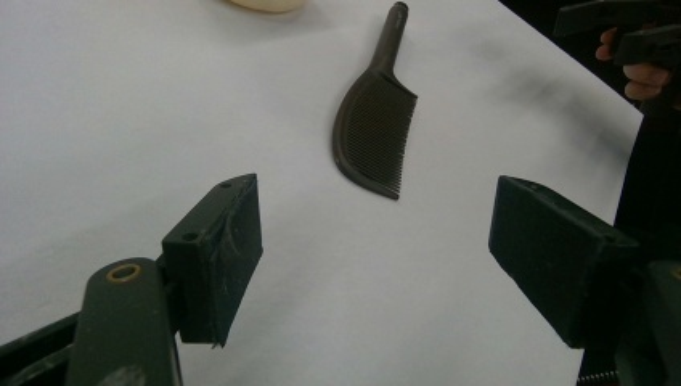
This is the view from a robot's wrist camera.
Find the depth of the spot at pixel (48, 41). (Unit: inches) Depth: 7.1 in.
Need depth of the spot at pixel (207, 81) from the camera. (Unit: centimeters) Depth: 20.7 cm.
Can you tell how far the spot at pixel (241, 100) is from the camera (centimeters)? Estimated at 20.9 cm.
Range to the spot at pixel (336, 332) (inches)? The spot at pixel (336, 332) sits about 6.1 in away.
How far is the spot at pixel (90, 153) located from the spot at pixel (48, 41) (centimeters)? I'd say 7.7 cm.
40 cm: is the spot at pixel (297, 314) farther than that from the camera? No
